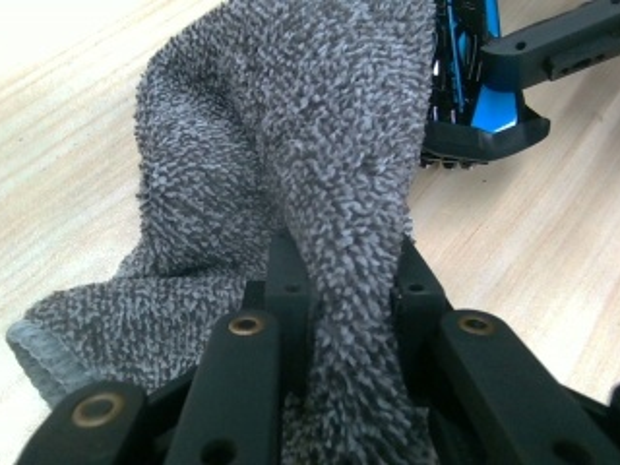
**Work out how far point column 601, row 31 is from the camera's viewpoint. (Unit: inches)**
5.6 in.

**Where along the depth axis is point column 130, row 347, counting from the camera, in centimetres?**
9.0 cm.

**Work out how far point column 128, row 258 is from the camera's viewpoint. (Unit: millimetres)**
131 mm.

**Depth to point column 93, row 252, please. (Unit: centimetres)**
13.4 cm.

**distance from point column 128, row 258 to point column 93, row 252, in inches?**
0.5 in.

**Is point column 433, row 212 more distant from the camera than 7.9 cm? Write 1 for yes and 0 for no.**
1

